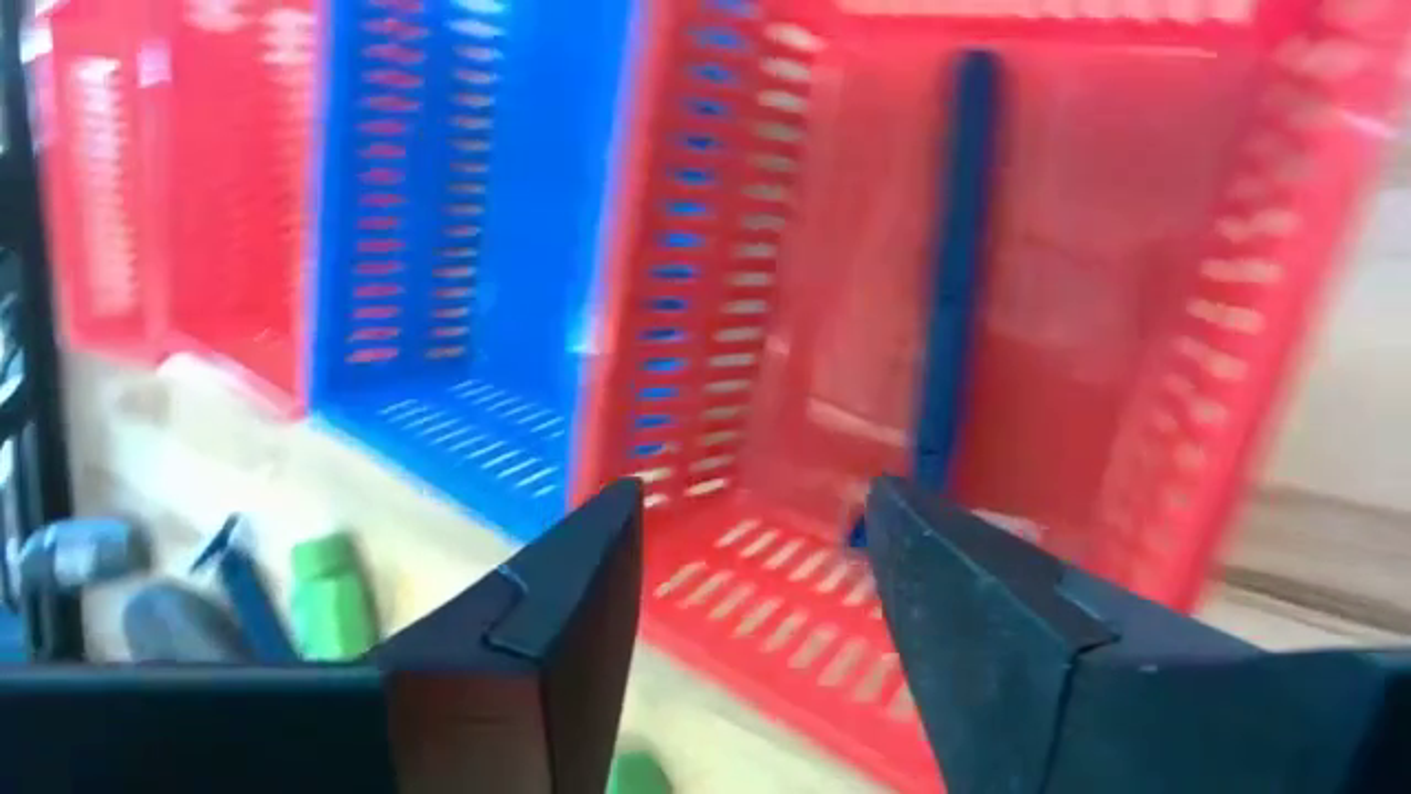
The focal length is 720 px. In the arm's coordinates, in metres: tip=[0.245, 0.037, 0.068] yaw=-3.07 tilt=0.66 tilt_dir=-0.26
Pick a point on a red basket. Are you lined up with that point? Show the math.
Red basket: at (1198, 109)
Where the gripper would land if lowered vertically: (913, 443)
Gap right in the picture: about 0.046 m
Gap up in the picture: about 0.067 m
Picture right, in the arm's axes = (cos(yaw), sin(yaw)) = (cos(-3.07), sin(-3.07)) = (-0.997, -0.072)
Picture up, in the arm's axes = (-sin(yaw), cos(yaw)) = (0.072, -0.997)
Move = gap right * picture right + gap up * picture up = 0.046 * (-0.997, -0.072) + 0.067 * (0.072, -0.997) = (-0.041, -0.070) m
New position = tip + move = (0.245, 0.037) + (-0.041, -0.070) = (0.204, -0.033) m
Length of the move = sqrt((-0.041)^2 + (-0.070)^2) = 0.081 m
Lined up (within 0.02 m)? 0.081 >= 0.02, so no
